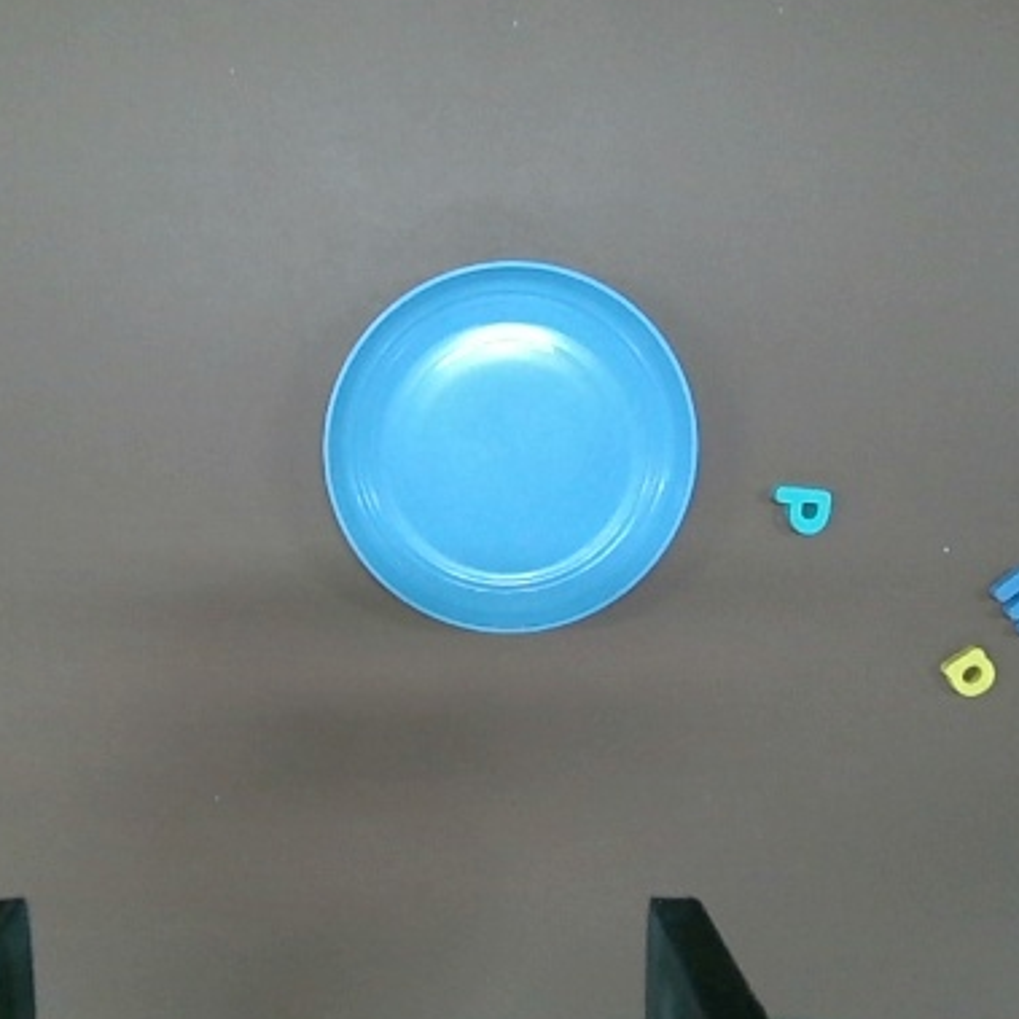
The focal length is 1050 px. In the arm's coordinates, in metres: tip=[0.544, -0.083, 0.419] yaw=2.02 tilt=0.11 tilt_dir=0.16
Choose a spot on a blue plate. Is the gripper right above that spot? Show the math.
Blue plate: pixel (512, 436)
Going straight down, the gripper lands at: (414, 494)
Offset right in the image ≈ 0.054 m
Offset up in the image ≈ 0.029 m
Image right, in the arm's axes = (cos(yaw), sin(yaw)) = (cos(2.02), sin(2.02)) = (-0.434, 0.901)
Image up, in the arm's axes = (-sin(yaw), cos(yaw)) = (-0.901, -0.434)
Move = offset right × image right + offset up × image up = 0.054 × (-0.434, 0.901) + 0.029 × (-0.901, -0.434) = (-0.050, 0.036) m
Goal = tip + move = (0.544, -0.083) + (-0.050, 0.036) = (0.494, -0.047) m
Length of the move = √((-0.050)² + 0.036²) = 0.062 m
Lined up (within 0.02 m)? 0.062 ≥ 0.02, so no
